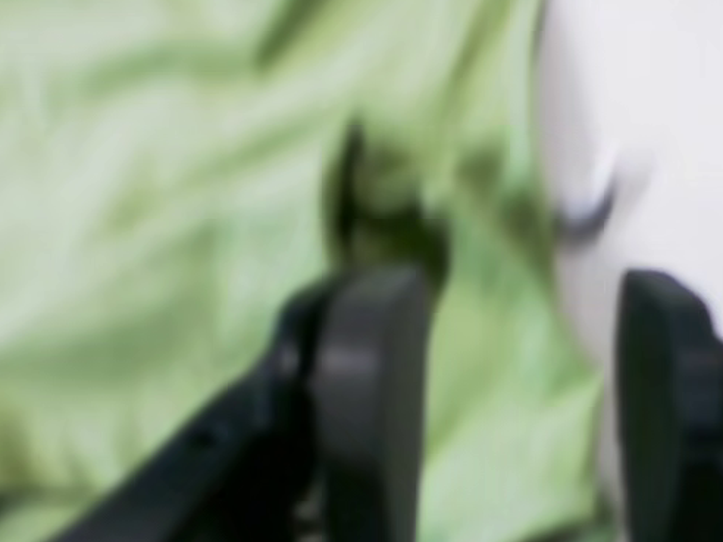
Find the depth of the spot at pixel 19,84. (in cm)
around 28.1 centimeters

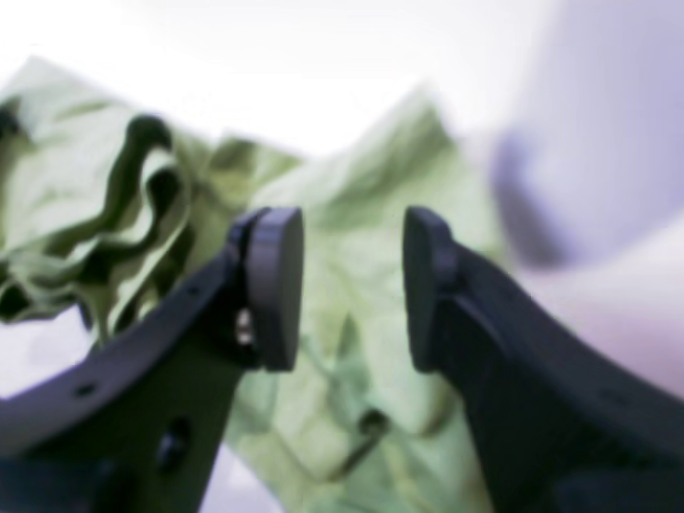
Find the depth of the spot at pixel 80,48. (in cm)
around 29.0 centimeters

